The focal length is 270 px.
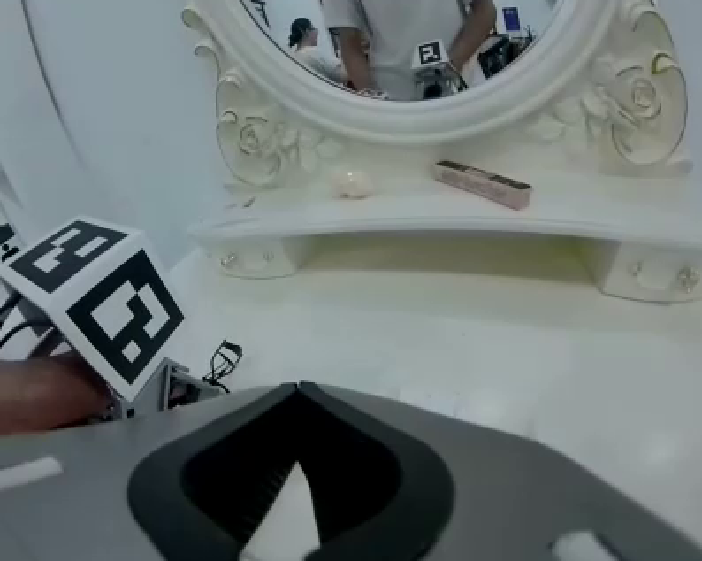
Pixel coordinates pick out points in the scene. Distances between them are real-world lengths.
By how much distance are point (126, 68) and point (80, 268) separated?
0.610 meters

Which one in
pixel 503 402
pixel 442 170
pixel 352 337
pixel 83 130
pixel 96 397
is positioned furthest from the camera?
pixel 83 130

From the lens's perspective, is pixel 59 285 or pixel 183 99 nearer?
pixel 59 285

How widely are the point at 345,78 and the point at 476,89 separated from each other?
0.552 feet

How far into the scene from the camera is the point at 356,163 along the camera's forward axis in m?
0.348

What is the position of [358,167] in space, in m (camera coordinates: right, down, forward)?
(0.013, -0.156, 0.351)

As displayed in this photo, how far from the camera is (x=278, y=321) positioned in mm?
313

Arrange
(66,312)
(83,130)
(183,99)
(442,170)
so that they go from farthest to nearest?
(83,130)
(183,99)
(442,170)
(66,312)

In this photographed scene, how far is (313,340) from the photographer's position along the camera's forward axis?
0.926 feet

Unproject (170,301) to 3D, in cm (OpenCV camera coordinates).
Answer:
(-10.3, 1.4, 13.2)

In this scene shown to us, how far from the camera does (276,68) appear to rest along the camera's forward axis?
27.2cm

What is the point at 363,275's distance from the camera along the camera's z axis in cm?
35.3

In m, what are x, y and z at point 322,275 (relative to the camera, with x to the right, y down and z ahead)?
(-0.039, -0.007, 0.369)

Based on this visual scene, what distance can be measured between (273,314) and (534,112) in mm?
389

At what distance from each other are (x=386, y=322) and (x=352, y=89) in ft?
0.971

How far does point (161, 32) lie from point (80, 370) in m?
0.556

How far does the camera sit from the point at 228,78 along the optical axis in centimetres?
29.3

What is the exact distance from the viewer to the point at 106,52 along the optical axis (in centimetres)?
30.9

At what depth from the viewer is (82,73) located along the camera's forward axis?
0.353 metres

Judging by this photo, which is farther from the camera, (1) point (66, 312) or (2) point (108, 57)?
(2) point (108, 57)

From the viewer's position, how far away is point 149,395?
4.77 inches

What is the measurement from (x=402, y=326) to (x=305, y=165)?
26.6cm

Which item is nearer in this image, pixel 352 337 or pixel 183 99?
pixel 352 337
